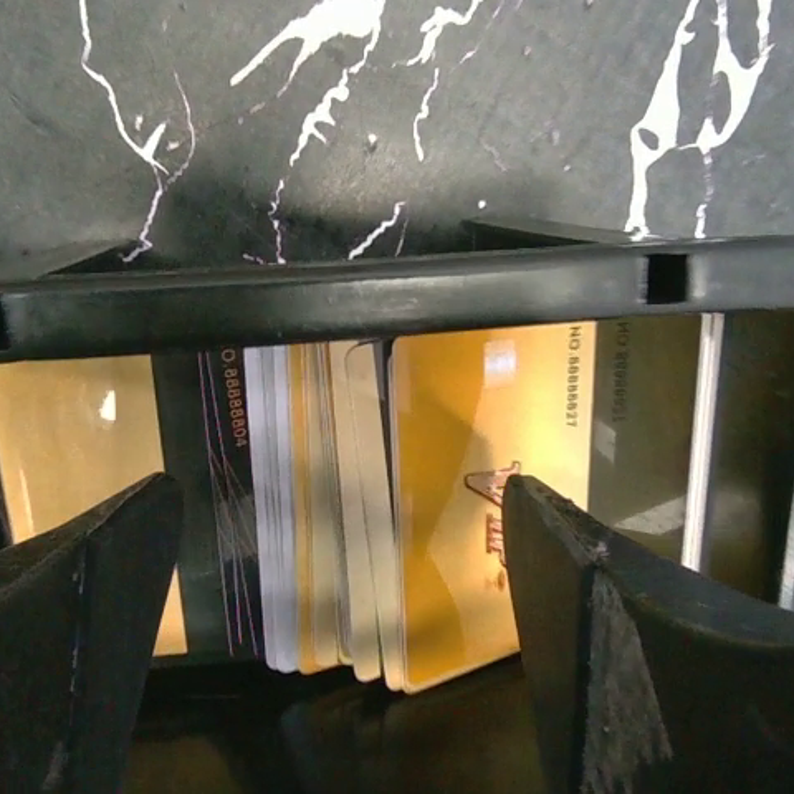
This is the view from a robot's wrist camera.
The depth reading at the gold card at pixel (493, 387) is 156 mm.
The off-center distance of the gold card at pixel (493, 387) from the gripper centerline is 34 mm right.
